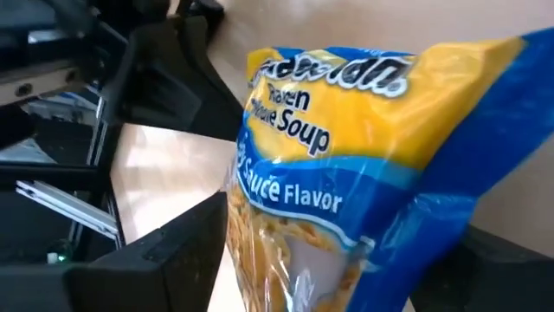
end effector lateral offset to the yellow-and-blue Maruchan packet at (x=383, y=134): Right: 0.5 inches.
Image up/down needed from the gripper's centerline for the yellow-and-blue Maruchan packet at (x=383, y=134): Up.
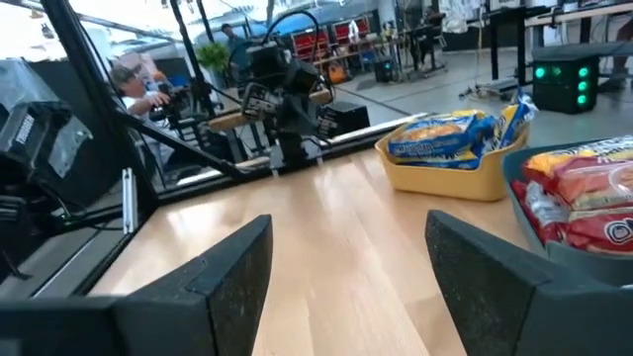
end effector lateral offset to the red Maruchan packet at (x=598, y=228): Right: 7.0 inches.
